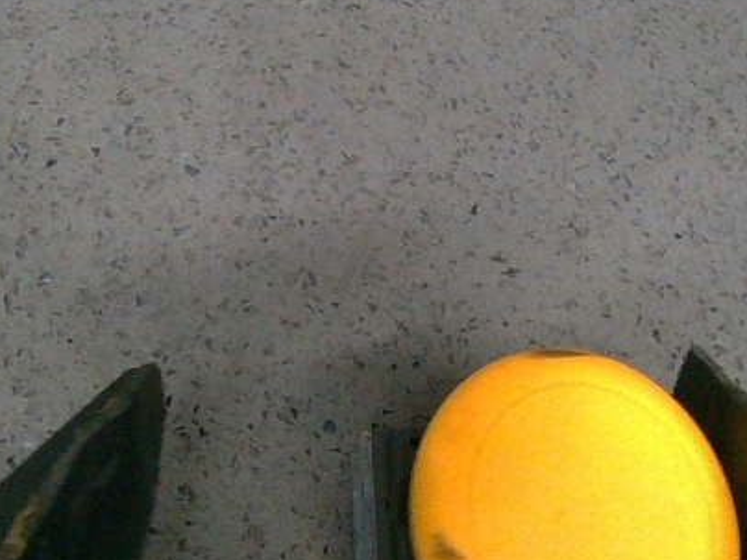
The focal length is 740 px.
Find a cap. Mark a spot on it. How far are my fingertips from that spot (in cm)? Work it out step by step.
Where the fingertips would meet: at (402, 382), depth ≈ 10.2 cm
Cap: at (572, 505), depth ≈ 7.7 cm
Ahead = object depth - fingertip depth = 7.7 - 10.2 = -2.5 cm
Right of the fingertips ≈ 1.6 cm
Down from the fingertips ≈ 0.8 cm
Straight-line distance = √(ahead² + right² + down²) = √((-2.5)² + 1.6² + 0.8²) = 3.1 cm
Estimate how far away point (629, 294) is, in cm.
17.4
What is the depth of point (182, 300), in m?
0.16
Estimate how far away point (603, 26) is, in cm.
21.4
